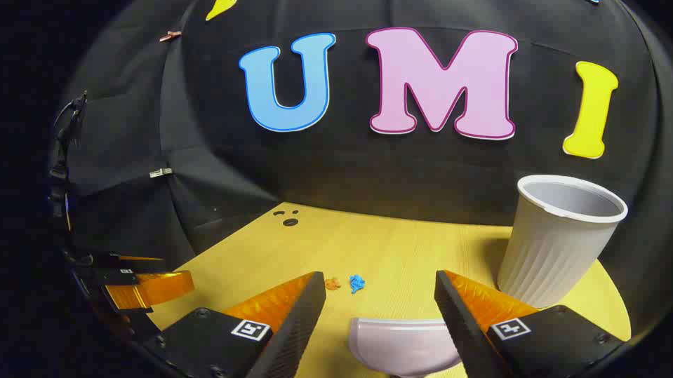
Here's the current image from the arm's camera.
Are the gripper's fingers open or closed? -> Open
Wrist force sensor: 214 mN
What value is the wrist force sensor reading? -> 214 mN
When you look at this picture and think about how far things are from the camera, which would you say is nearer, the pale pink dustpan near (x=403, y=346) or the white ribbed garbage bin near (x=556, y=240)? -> the white ribbed garbage bin
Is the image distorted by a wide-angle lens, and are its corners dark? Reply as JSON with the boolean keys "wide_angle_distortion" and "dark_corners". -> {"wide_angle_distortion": true, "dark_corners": true}
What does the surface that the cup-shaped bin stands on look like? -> A yellowish, wood-like tabletop
